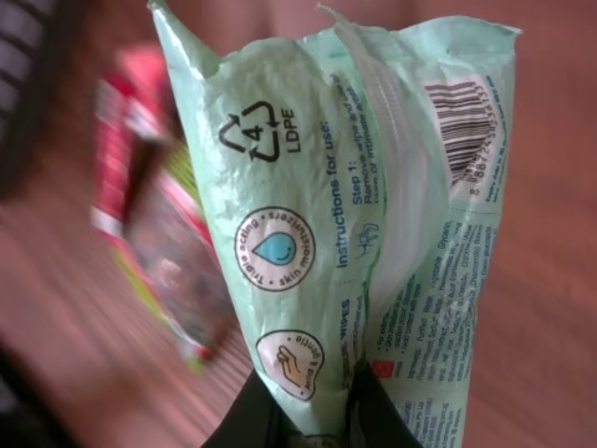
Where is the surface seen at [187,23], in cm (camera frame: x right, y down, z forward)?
(-10.1, -18.4, 37.2)

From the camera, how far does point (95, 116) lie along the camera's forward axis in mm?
422

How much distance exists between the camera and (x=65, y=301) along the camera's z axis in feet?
1.408

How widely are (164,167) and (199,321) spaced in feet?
0.480

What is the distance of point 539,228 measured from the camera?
0.235m

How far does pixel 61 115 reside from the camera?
44.8 centimetres

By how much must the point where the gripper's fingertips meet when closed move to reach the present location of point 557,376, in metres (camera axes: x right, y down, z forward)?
(0.147, 0.054, 0.132)

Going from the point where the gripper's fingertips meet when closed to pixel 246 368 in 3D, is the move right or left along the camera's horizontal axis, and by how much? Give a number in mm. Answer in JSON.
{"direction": "left", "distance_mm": 45}

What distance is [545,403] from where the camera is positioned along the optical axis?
0.229m

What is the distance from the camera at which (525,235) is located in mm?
238

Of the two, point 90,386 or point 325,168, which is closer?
point 325,168

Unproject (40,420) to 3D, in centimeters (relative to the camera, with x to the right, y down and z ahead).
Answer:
(-25.9, 19.7, 41.5)

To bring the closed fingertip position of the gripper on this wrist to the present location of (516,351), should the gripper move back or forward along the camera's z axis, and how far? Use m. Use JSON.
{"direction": "forward", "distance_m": 0.142}

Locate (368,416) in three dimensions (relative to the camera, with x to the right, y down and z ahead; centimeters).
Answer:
(1.1, 3.0, 6.3)

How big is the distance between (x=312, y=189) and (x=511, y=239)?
0.699 feet

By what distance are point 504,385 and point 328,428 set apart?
213mm

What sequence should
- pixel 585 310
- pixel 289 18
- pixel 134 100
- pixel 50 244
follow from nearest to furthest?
pixel 585 310 < pixel 289 18 < pixel 134 100 < pixel 50 244

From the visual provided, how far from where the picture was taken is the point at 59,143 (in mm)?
447

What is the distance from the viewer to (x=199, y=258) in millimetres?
350

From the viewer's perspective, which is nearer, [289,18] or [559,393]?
[559,393]

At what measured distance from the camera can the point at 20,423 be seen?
0.410 m

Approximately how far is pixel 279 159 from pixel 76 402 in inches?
17.72

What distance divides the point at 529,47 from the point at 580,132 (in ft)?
0.202

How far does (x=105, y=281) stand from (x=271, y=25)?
286 mm

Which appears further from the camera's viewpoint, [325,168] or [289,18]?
[289,18]

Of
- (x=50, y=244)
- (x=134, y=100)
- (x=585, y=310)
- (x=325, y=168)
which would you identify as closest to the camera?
(x=325, y=168)

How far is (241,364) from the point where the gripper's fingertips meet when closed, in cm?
24.9
